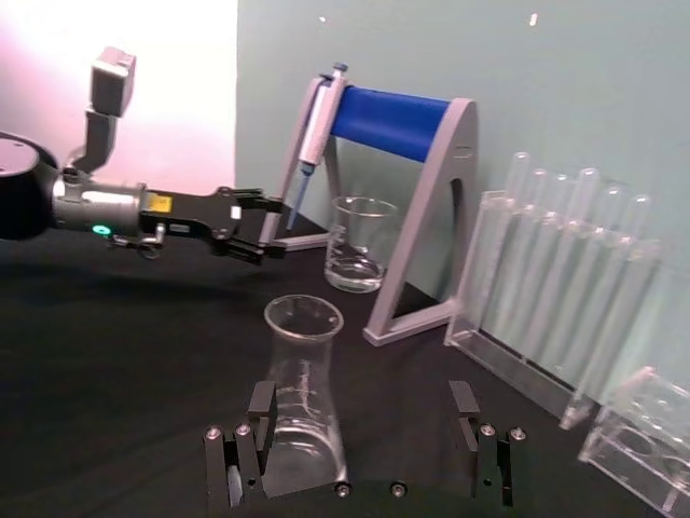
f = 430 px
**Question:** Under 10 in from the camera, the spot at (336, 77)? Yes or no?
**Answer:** No

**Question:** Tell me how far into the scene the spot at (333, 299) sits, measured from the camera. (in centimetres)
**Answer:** It's about 57.1 cm away.

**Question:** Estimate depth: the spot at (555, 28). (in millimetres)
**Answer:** Approximately 425 mm.

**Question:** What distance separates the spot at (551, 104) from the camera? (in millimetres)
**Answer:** The camera is 440 mm from the spot at (551, 104).

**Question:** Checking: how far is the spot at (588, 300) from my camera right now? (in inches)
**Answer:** Roughly 16.8 in from the viewpoint.

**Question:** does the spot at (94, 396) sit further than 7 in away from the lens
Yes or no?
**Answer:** Yes

